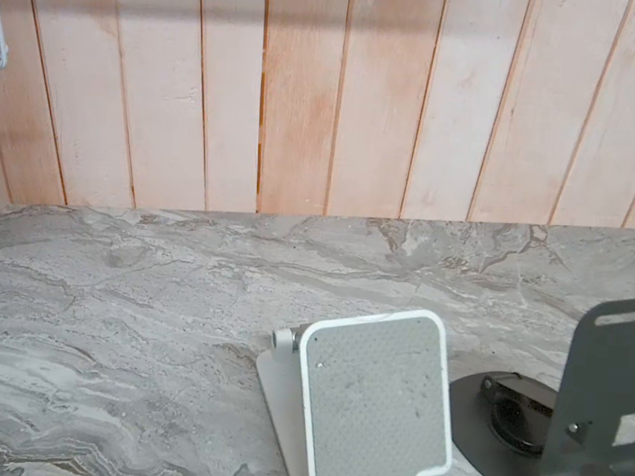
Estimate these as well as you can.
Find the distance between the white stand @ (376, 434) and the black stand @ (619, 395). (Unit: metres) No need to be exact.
about 0.11 m
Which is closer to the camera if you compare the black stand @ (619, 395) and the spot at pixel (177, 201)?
the black stand @ (619, 395)
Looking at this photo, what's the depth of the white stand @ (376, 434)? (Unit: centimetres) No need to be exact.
about 21 cm
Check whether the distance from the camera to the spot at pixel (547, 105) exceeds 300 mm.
yes
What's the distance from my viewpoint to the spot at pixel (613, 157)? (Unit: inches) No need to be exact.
about 20 in
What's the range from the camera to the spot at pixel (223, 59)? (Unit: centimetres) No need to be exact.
about 43 cm
